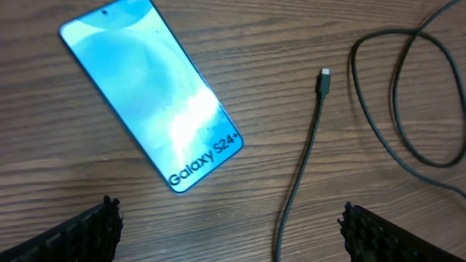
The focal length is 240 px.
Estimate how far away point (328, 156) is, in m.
0.249
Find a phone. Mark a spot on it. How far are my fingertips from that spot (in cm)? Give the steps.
Where the fingertips would meet: pixel (231, 215), depth ~ 9.5 cm
Phone: pixel (121, 42), depth ~ 18.4 cm
Ahead = object depth - fingertip depth = 18.4 - 9.5 = 8.9 cm
Right of the fingertips ~ -8.7 cm
Down from the fingertips ~ -10.4 cm
Total distance = sqrt(ahead**2 + right**2 + down**2) = sqrt(8.9**2 + (-8.7)**2 + (-10.4)**2) = 16.2 cm
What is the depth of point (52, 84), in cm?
17.6
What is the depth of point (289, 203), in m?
0.225
